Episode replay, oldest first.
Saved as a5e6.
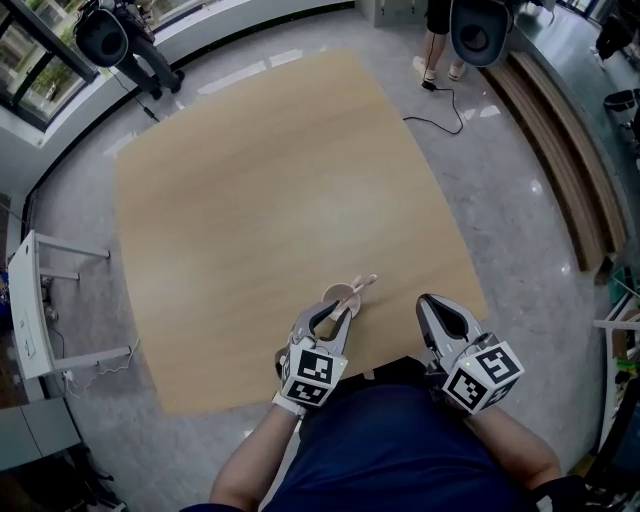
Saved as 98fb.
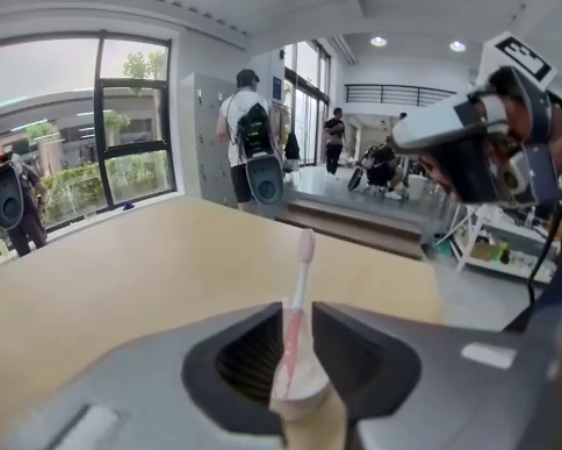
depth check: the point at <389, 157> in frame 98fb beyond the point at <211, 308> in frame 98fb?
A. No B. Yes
B

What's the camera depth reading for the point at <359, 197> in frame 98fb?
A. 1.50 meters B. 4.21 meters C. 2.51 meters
C

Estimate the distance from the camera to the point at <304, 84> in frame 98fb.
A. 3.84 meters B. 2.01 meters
A

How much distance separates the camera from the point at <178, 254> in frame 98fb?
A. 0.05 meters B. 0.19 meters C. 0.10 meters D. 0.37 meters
D

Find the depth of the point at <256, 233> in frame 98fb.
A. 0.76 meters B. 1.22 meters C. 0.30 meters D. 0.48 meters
D

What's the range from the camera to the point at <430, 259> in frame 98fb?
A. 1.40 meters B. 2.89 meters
A

